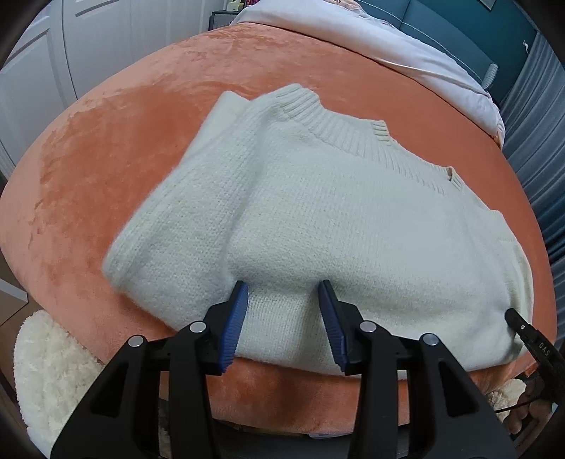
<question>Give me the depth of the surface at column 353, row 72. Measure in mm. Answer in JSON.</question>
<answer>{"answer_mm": 433}</answer>
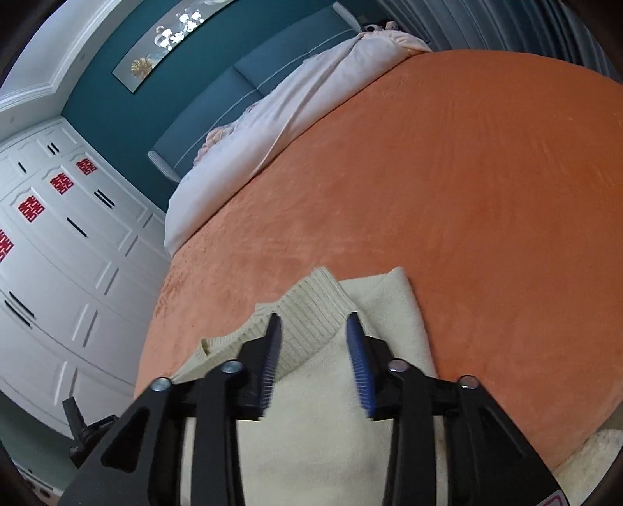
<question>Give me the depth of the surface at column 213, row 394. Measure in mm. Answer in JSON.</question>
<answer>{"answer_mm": 61}</answer>
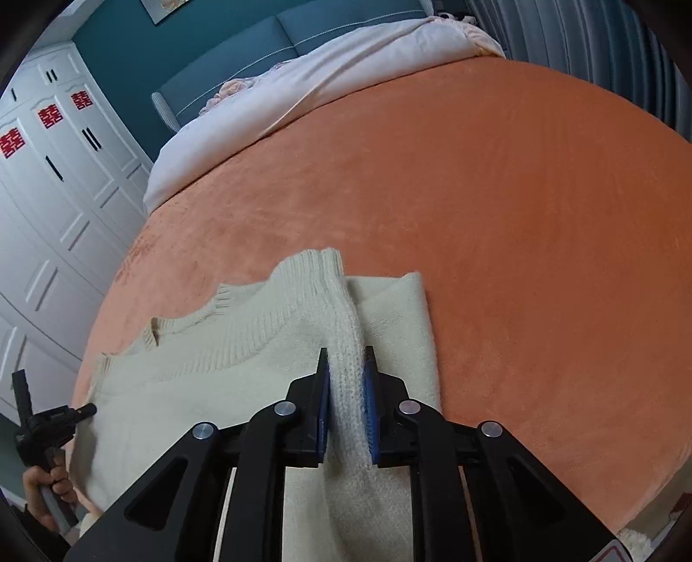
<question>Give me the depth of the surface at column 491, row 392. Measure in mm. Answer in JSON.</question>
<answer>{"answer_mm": 140}</answer>
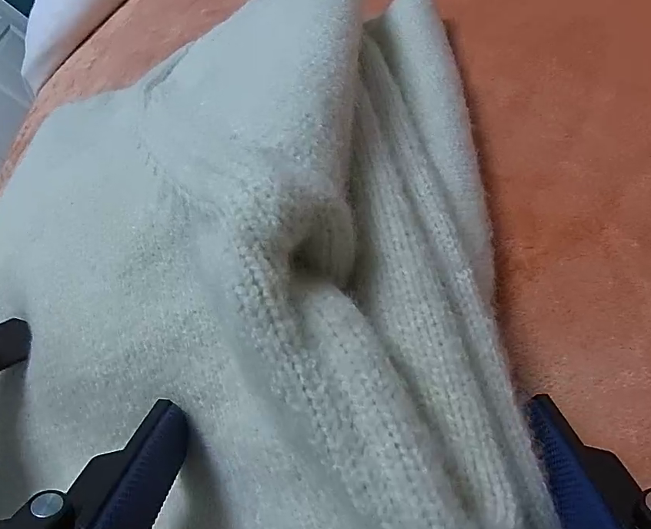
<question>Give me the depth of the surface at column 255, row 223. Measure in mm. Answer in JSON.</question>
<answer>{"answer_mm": 101}</answer>
